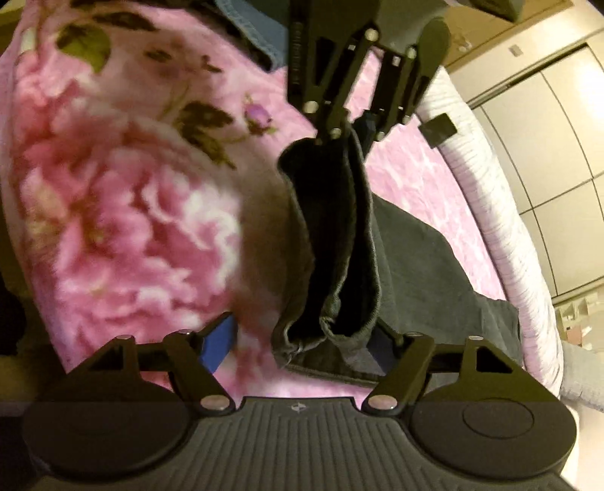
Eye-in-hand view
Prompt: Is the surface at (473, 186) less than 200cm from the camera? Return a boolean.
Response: true

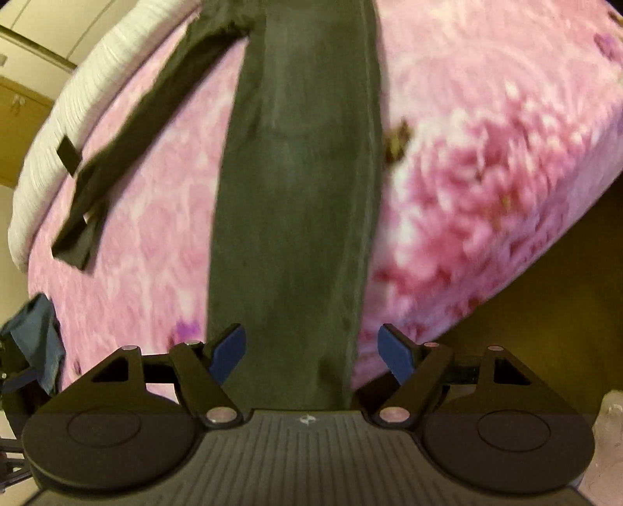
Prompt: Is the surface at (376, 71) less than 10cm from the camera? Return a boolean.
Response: false

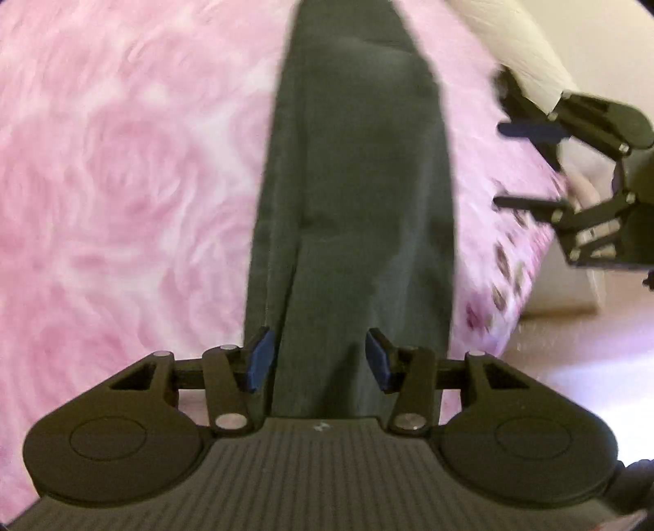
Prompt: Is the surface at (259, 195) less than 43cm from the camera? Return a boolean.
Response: true

